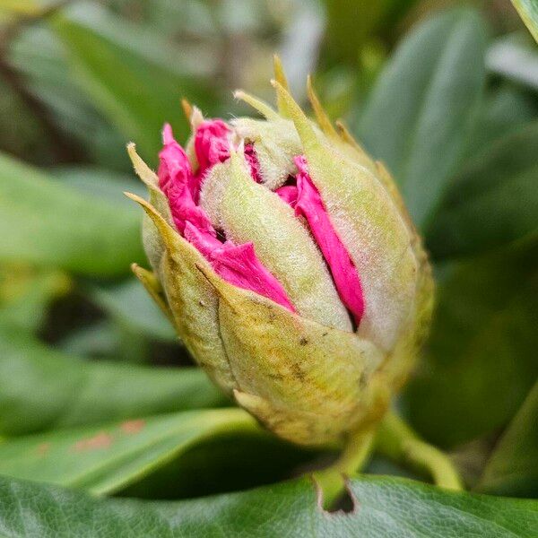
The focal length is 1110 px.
Which is the closer of the two, the magenta petal at [199, 222] or the leaf at [427, 106]? magenta petal
Find the distance between the leaf at [427, 106] and the magenta petal at [199, 222]. Report lengths in centimeters. Number only. 8.3
